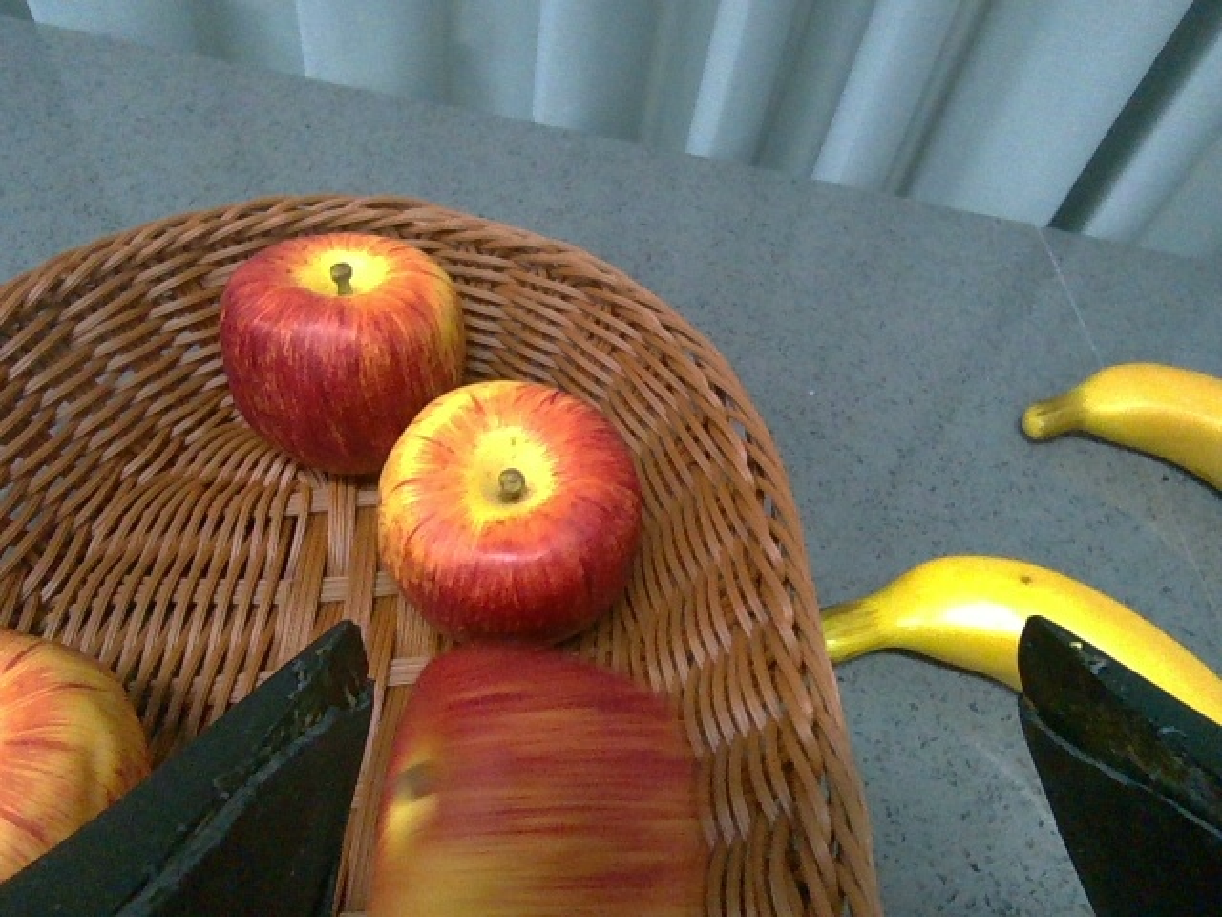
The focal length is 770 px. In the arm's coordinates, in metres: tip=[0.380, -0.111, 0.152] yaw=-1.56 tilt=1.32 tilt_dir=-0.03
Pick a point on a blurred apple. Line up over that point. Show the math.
Blurred apple: pixel (537, 791)
Spot straight below the gripper: (555, 910)
Offset right in the image ≈ -0.012 m
Offset up in the image ≈ 0.004 m
Image right, in the arm's axes = (cos(yaw), sin(yaw)) = (cos(-1.56), sin(-1.56)) = (0.011, -1.000)
Image up, in the arm's axes = (-sin(yaw), cos(yaw)) = (1.000, 0.011)
Move = offset right × image right + offset up × image up = -0.012 × (0.011, -1.000) + 0.004 × (1.000, 0.011) = (0.004, 0.012) m
Target = tip + move = (0.380, -0.111) + (0.004, 0.012) = (0.384, -0.099) m
Distance to move = √(0.004² + 0.012²) = 0.013 m
Lined up already (within 0.02 m)? 0.013 < 0.02, so yes
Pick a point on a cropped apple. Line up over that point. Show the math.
Cropped apple: pixel (58, 747)
Spot straight below the gripper: (555, 910)
Offset right in the image ≈ -0.099 m
Offset up in the image ≈ 0.002 m
Image right, in the arm's axes = (cos(yaw), sin(yaw)) = (cos(-1.56), sin(-1.56)) = (0.011, -1.000)
Image up, in the arm's axes = (-sin(yaw), cos(yaw)) = (1.000, 0.011)
Move = offset right × image right + offset up × image up = -0.099 × (0.011, -1.000) + 0.002 × (1.000, 0.011) = (0.001, 0.099) m
Target = tip + move = (0.380, -0.111) + (0.001, 0.099) = (0.381, -0.012) m
Distance to move = √(0.001² + 0.099²) = 0.099 m
Lined up already (within 0.02 m)? 0.099 ≥ 0.02, so no
